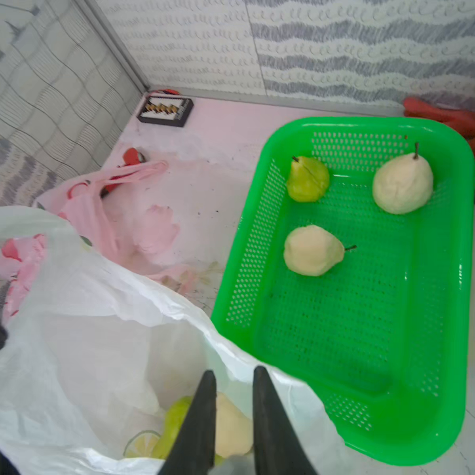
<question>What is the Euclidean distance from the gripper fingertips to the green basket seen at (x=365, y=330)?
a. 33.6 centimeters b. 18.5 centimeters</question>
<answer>a. 33.6 centimeters</answer>
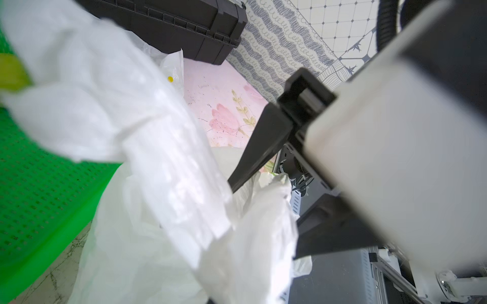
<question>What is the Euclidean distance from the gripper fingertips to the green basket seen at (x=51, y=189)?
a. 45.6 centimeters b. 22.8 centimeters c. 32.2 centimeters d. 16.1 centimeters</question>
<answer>c. 32.2 centimeters</answer>
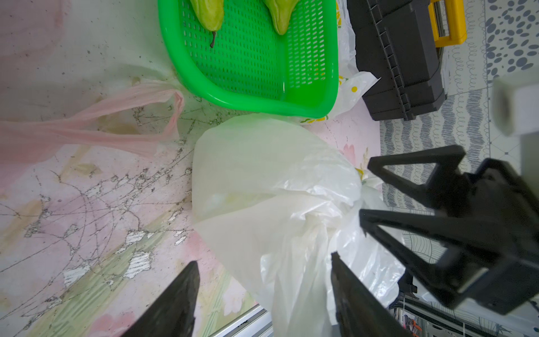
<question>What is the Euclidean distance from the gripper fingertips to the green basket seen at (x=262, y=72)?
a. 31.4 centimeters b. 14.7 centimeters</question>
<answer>a. 31.4 centimeters</answer>
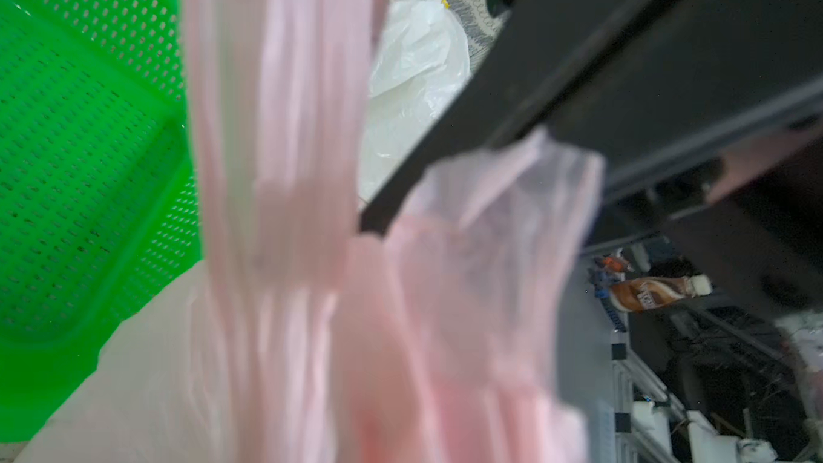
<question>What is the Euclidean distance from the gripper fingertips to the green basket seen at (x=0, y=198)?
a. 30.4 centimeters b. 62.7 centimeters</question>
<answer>a. 30.4 centimeters</answer>
